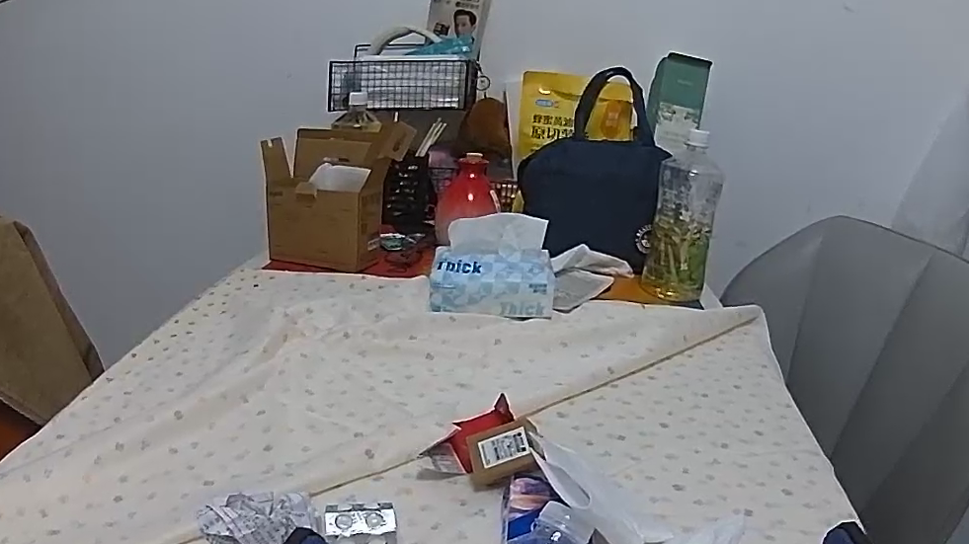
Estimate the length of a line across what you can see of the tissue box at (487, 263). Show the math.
Actual size ≈ 13.3 cm
Edge pixels: (434, 259), (551, 270)
Size in pixels = sqrt((551 - 434)^2 + (270 - 259)^2) = 118 px
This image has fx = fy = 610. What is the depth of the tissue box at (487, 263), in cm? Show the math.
Depth = focal length * actual size / size in pixels = 610 * 13.3 / 118 = 68.8 cm
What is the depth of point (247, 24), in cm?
100.0
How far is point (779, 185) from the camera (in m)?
1.194
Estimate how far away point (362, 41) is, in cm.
103.9
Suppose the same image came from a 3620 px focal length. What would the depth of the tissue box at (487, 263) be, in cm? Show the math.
Depth = focal length * actual size / size in pixels = 3620 * 13.3 / 118 = 408.0 cm
